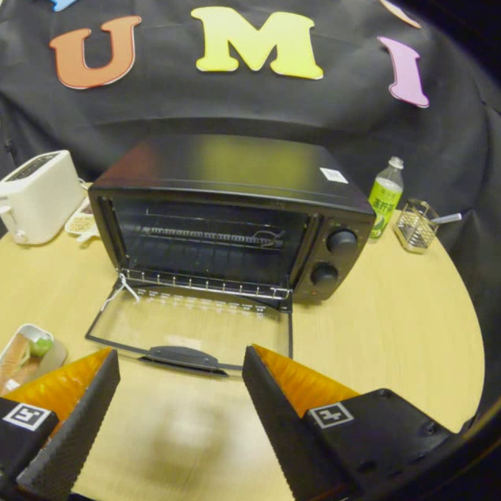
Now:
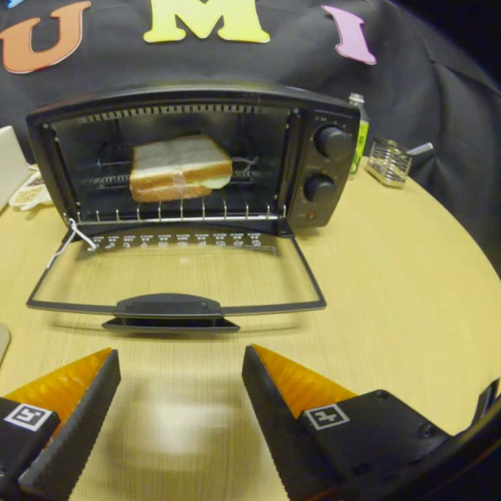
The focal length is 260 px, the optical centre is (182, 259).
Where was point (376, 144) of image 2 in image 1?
[409, 205]
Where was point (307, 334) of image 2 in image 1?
hidden
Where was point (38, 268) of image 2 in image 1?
[91, 304]
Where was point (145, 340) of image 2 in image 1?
[165, 370]
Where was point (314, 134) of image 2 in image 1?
[327, 236]
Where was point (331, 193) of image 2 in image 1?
[333, 281]
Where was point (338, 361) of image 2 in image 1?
hidden
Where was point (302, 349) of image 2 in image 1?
hidden
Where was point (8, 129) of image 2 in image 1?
[65, 155]
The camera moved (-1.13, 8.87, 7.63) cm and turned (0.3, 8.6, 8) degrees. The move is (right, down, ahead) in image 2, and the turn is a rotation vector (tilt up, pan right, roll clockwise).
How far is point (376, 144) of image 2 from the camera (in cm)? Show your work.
In image 1: (409, 205)
Lens distortion: too large to triangulate
Depth by eye ~ 38.9 cm
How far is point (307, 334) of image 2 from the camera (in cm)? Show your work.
In image 1: hidden, so can't triangulate
Depth by eye ~ 20.2 cm
